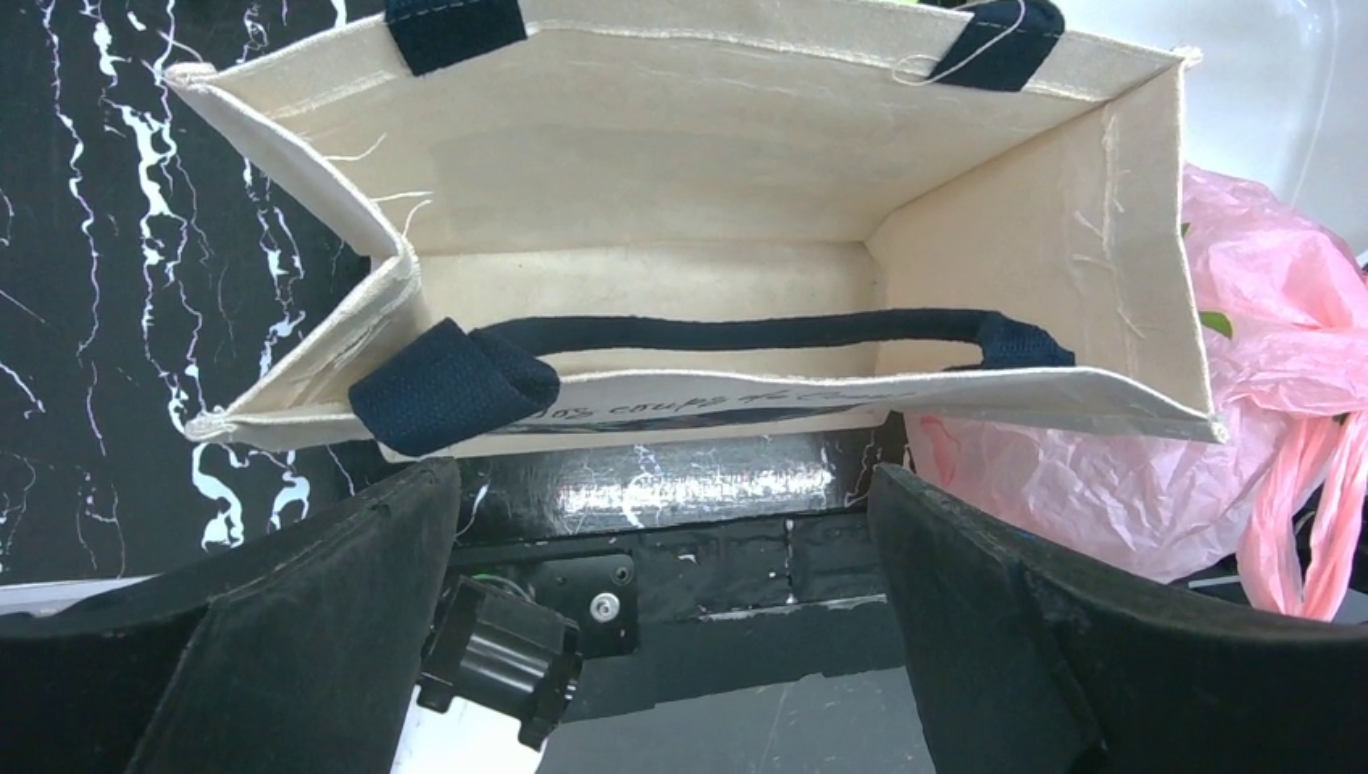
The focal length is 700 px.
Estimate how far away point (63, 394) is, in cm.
39.4
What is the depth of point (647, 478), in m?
0.469
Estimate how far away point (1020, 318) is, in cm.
32.2
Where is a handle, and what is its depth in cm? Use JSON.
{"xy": [463, 382], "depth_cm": 19.0}
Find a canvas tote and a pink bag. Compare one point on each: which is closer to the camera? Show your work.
Canvas tote: at (738, 216), depth: about 43.4 cm
Pink bag: at (1155, 503), depth: about 32.6 cm
Depths: 32.6 < 43.4
Answer: pink bag
